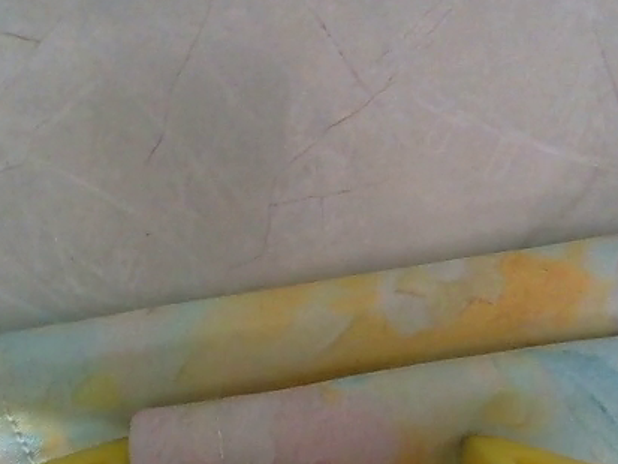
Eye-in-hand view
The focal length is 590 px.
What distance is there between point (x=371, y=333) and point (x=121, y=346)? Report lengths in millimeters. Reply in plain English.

I'd say 40 millimeters.

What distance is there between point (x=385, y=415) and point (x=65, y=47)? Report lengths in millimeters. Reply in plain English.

I'd say 72 millimeters.

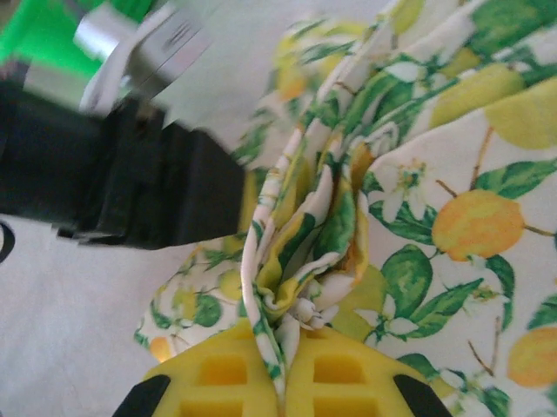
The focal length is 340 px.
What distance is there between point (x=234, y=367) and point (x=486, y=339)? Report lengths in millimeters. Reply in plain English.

I'd say 119 millimeters.

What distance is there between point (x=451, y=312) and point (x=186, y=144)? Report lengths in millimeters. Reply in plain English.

I'd say 142 millimeters.

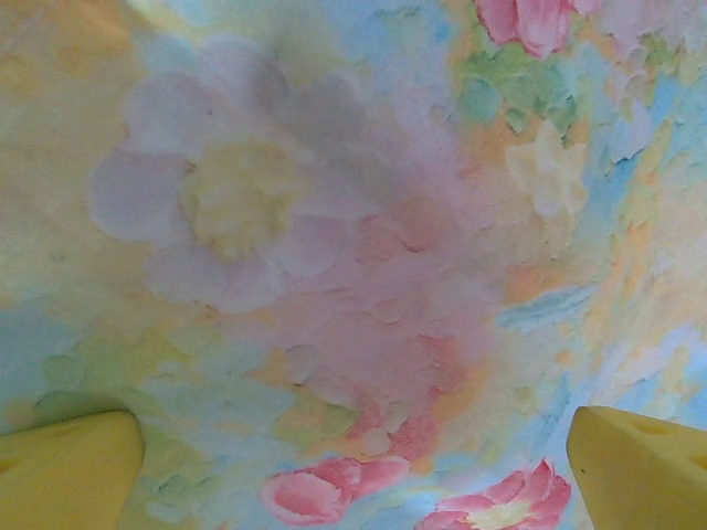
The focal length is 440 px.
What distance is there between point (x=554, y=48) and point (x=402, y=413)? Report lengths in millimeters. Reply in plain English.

I'd say 96 millimeters.

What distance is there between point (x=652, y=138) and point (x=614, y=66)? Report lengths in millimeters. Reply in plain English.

I'd say 26 millimeters.

